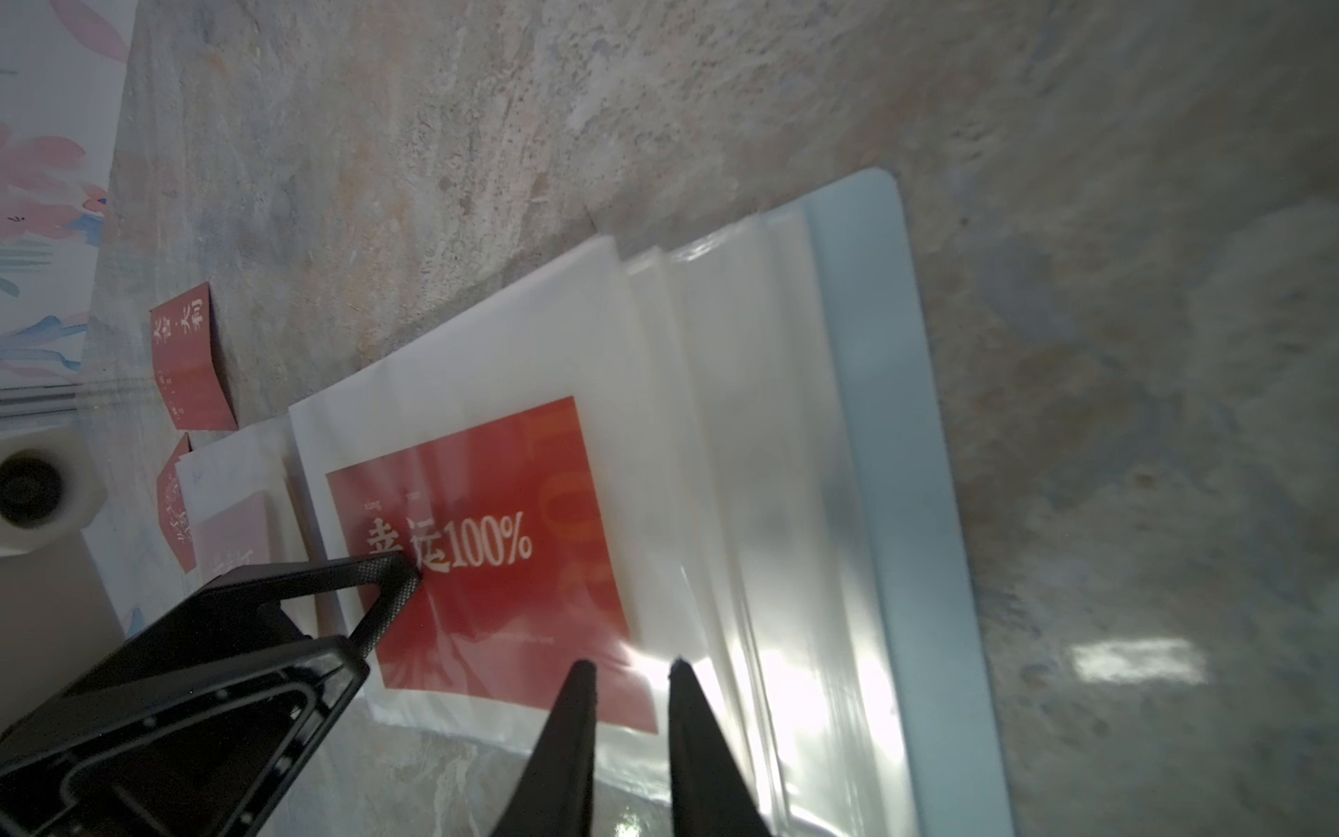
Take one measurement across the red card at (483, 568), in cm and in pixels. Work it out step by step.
Real size ≈ 9.5 cm
Edge pixels: (449, 436), (519, 703)
Size in pixels = √((519 − 449)² + (703 − 436)²) = 276 px
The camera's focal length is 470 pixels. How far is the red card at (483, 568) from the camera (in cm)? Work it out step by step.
Depth = focal length × real size ÷ size in pixels = 470 × 9.5 ÷ 276 = 16.2 cm
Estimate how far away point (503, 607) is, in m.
0.169
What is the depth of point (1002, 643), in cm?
10.1
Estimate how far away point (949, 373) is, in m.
0.099
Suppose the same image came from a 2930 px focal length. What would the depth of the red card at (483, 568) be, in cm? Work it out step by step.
Depth = focal length × real size ÷ size in pixels = 2930 × 9.5 ÷ 276 = 100.9 cm
